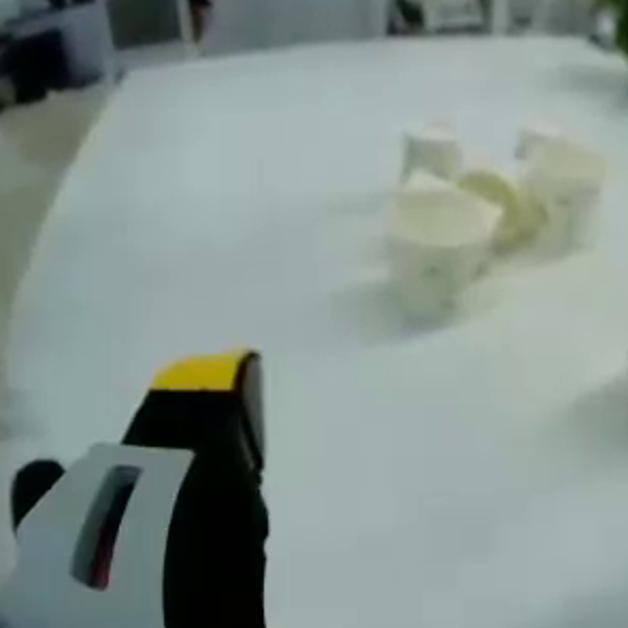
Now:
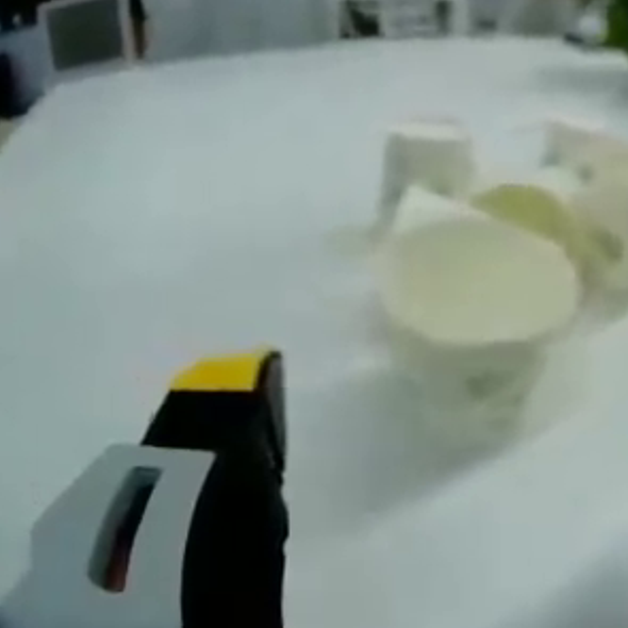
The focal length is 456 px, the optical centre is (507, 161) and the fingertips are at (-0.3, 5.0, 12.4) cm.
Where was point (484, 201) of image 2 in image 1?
[464, 180]
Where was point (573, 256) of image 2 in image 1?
[508, 218]
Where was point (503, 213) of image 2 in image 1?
[474, 189]
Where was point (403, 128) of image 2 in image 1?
[412, 129]
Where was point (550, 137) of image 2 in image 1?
[520, 139]
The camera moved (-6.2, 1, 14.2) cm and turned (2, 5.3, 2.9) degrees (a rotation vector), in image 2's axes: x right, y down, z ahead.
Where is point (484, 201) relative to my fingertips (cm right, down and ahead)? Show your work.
Match in image 1: (464, 180)
Lens distortion: small
Without the rotation = (464, 180) rotated by (-2, -5.3, -2.9) degrees = (422, 200)
Shift in x = 422 − 484 = -62 px
Pixels from centre = 422 − 507 = -85 px
Depth = (focal length × move right − pixels from centre × move ahead) / shift = (456 × (-6.2) − (-85) × 14.2) / (-62) = (-2827.2 − (-1207)) / (-62) = -1620.2 / (-62) = 26.1 cm
Right of the camera = (x − centre x) × depth / focal length = (484 − 507) × 26.1 / 456 = -1.3 cm
Down from the camera = (y − centre y) × depth / focal length = (201 − 161) × 26.1 / 456 = 2.3 cm
From the fingertips = (right, down, depth) − fingertips = (-1.3, 2.3, 26.1) − (-0.3, 5.0, 12.4) = (-1.0, -2.7, 13.7) cm
Between the fingers? no
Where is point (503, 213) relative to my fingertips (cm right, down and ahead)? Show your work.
Match in image 1: (474, 189)
Lens distortion: small
Without the rotation = (474, 189) rotated by (-2, -5.3, -2.9) degrees = (433, 208)
Shift in x = 433 − 503 = -70 px
Pixels from centre = 433 − 507 = -74 px
Depth = (focal length × move right − pixels from centre × move ahead) / shift = (456 × (-6.2) − (-74) × 14.2) / (-70) = (-2827.2 − (-1050.8)) / (-70) = -1776.4 / (-70) = 25.4 cm
Right of the camera = (x − centre x) × depth / focal length = (503 − 507) × 25.4 / 456 = -0.2 cm
Down from the camera = (y − centre y) × depth / focal length = (213 − 161) × 25.4 / 456 = 2.9 cm
From the fingertips = (right, down, depth) − fingertips = (-0.2, 2.9, 25.4) − (-0.3, 5.0, 12.4) = (0.1, -2.1, 13.0) cm
Between the fingers? no
